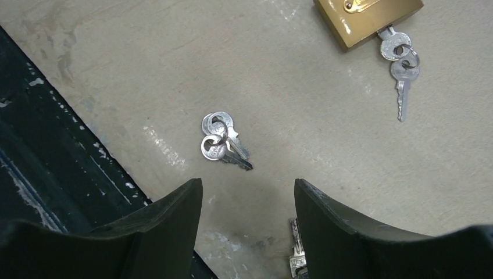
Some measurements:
[request] Right or left — which way should the gripper go to back away from the small silver key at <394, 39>?
[reply] left
[request] For the small silver key at <394, 39> to reach the location of the brass padlock at <354, 17>, what distances along the camera's left/right, up/down and forward/back are needed? (Unit: m)
[reply] left by 0.029 m, up by 0.012 m and back by 0.005 m
